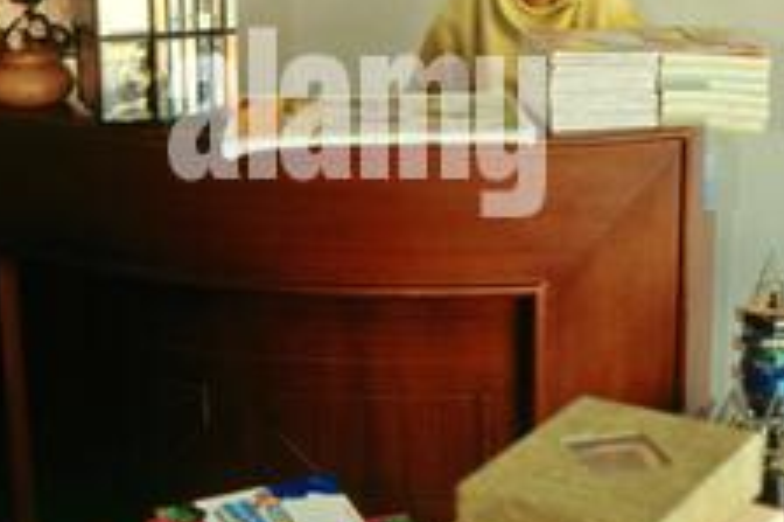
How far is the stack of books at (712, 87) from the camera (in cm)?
260.4
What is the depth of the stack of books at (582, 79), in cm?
258.2
